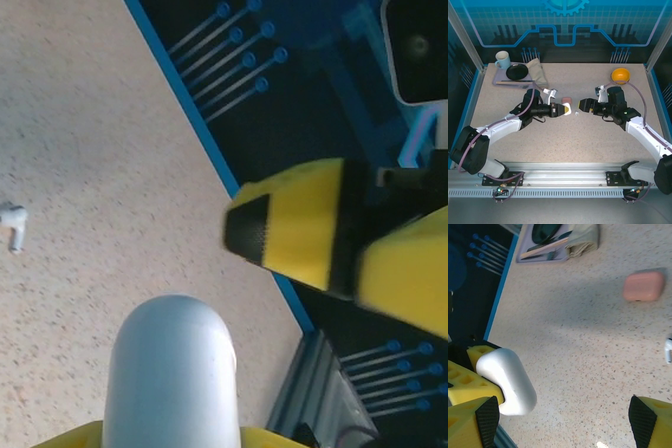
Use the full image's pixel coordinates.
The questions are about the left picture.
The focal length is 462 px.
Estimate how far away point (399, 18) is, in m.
0.166
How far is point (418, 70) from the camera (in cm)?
16.9
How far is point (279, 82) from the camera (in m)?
0.617
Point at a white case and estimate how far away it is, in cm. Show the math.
Location: (170, 414)
Edges: (102, 431), (240, 431)
Span in the image = 240 - 102 = 138 px
Actual span ≈ 2.0 cm
Depth = focal length · actual span / span in the image = 462 · 2.0 / 138 = 6.7 cm
